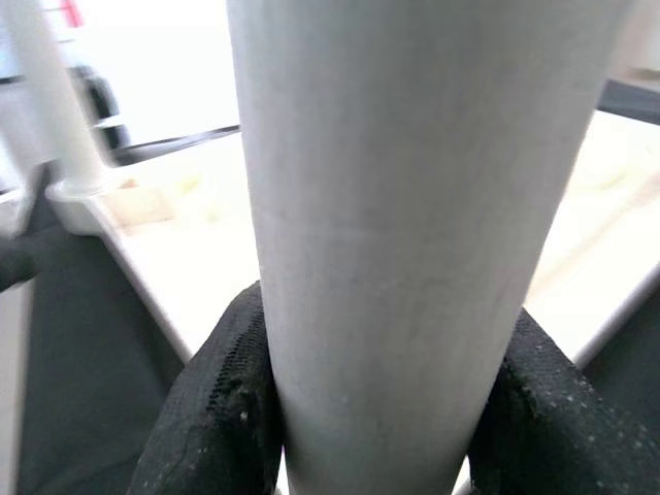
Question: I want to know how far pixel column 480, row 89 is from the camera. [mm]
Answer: 40 millimeters

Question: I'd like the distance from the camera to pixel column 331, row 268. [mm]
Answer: 50 millimeters

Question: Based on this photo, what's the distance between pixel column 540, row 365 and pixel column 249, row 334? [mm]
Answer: 45 millimeters

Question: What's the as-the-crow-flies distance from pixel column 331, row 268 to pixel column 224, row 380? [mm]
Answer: 25 millimeters

